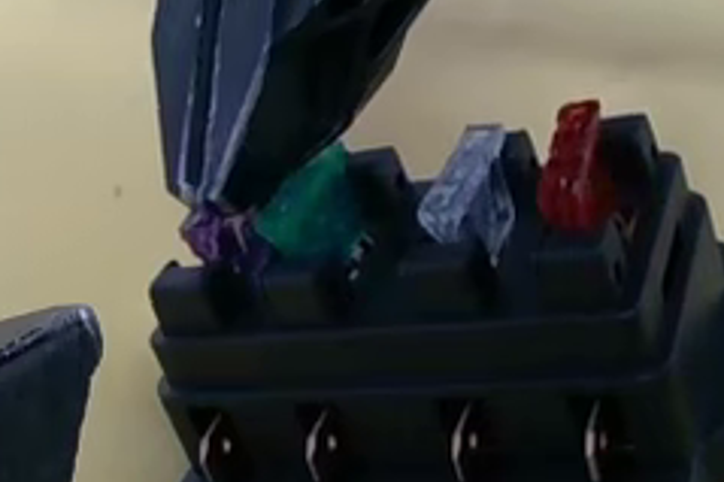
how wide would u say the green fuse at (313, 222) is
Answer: 12 mm
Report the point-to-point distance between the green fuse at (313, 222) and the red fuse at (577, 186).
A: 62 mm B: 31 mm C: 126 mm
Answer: B
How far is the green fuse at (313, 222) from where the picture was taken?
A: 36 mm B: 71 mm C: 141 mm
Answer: C
